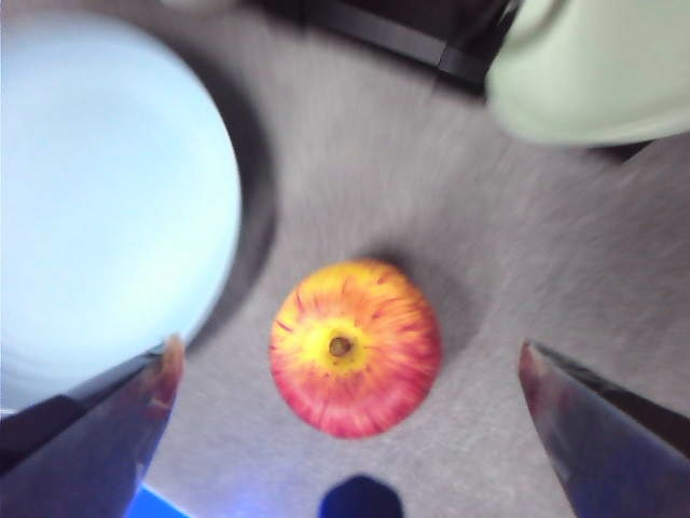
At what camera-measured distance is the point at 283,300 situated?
25.3 centimetres

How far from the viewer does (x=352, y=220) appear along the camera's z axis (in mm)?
252

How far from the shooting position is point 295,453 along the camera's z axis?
0.243m

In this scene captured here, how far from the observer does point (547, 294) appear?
0.237 metres

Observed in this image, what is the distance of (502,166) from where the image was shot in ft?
0.808

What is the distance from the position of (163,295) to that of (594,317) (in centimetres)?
21.7

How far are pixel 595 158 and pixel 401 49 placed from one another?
11.0 cm

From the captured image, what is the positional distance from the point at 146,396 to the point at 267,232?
17.7 cm

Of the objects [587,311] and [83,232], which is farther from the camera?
[83,232]

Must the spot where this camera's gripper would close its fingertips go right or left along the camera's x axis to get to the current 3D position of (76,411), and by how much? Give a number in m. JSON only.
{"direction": "left", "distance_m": 0.038}

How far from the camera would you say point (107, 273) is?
0.263m

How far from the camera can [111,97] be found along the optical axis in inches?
10.61

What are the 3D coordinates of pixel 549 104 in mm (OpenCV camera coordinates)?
(74, -58, 184)

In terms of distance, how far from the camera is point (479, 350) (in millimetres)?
237

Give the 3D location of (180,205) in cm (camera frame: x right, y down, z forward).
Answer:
(-9.3, -2.8, 26.3)

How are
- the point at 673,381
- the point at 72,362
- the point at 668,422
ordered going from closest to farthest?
1. the point at 668,422
2. the point at 673,381
3. the point at 72,362

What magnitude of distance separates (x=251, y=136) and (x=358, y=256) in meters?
0.089

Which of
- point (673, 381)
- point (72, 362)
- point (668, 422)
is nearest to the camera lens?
point (668, 422)

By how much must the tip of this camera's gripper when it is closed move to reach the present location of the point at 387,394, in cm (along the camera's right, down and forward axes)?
(1.2, 2.4, 4.2)

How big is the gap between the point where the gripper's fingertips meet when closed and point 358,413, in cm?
5.4

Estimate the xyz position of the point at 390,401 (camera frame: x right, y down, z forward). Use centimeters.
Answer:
(1.3, 5.2, 17.6)

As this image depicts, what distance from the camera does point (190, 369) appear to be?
256mm

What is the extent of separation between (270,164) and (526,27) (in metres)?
0.144

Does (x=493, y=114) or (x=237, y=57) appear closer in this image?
(x=493, y=114)

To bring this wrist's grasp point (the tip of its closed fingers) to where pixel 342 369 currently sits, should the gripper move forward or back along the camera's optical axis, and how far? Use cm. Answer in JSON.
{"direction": "forward", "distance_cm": 4.8}

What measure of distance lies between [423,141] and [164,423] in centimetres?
20.2

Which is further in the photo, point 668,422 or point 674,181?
point 674,181
